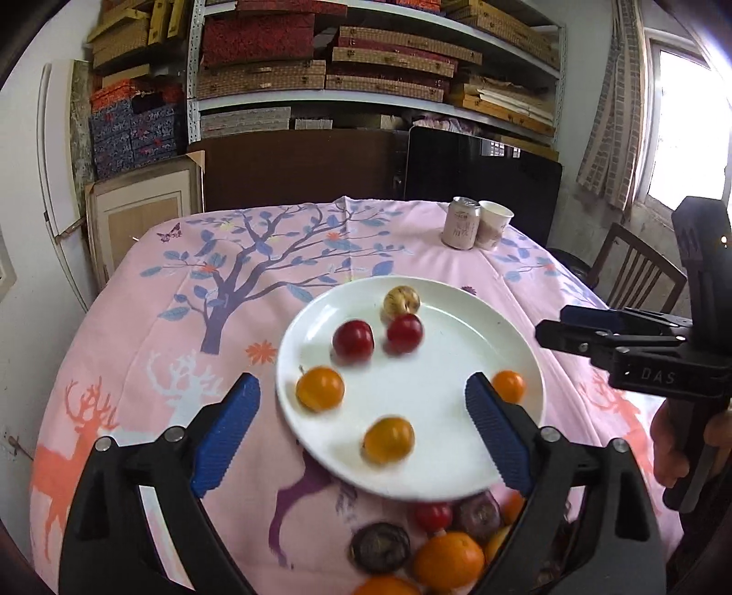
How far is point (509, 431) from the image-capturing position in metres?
0.073

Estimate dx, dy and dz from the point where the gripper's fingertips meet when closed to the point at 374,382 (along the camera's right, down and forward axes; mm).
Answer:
(12, 42, 128)

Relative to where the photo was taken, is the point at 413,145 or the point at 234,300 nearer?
the point at 234,300

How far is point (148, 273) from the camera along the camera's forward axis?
0.368m

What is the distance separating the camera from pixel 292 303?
0.342 metres

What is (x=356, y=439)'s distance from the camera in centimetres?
20.9

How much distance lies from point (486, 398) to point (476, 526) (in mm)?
137

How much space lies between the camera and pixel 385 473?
182mm

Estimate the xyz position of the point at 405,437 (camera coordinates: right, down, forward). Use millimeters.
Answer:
(31, 97, 182)

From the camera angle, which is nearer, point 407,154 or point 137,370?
point 137,370

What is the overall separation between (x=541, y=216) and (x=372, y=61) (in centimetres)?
121.2

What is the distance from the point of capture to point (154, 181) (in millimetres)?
859

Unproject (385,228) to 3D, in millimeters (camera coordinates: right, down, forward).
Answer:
(48, -146, 545)

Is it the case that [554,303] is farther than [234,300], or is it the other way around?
[554,303]

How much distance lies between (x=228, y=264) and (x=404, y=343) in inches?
11.87

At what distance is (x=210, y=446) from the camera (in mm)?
68

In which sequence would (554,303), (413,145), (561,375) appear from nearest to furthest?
(561,375) → (554,303) → (413,145)

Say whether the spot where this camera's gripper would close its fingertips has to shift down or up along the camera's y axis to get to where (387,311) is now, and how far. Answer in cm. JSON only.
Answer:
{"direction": "up", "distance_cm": 2.3}

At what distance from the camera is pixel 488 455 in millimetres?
197

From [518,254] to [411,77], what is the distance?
103.2 cm

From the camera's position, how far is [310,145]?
1025 millimetres

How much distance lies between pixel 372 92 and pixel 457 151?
0.457m

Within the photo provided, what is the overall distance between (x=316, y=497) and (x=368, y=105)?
1.395 m

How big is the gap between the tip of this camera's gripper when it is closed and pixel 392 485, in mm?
101

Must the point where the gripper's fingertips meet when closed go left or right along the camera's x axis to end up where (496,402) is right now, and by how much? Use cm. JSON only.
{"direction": "right", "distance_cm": 4.8}

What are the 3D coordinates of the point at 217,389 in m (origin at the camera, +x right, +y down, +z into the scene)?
(-0.137, 0.084, 0.234)

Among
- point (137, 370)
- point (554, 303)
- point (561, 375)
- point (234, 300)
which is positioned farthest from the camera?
point (554, 303)
